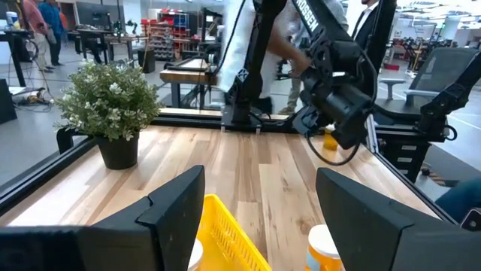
Query: Along the gripper's pointing direction, how far is the fingertip plane from the pill bottle at column 323, row 255, in inches?
Result: 4.3
Query: The yellow basket at column 231, row 252 sits on which side of the fingers, left or right?
Result: left
Query: how far forward must the claw go to be level with the yellow basket at column 231, row 252
(Unit: inches)
Result: 5.6
Query: need to line up on the pill bottle at column 323, row 255, how much each way
(Unit: inches) Count left and down as positive.
Result: (-3.1, 6.1)
Query: In the picture from the camera on the wrist, what's the up/down difference between the yellow basket at column 231, row 252 and the gripper's direction line, in inches? Use signs: + is down.
Result: 7.3
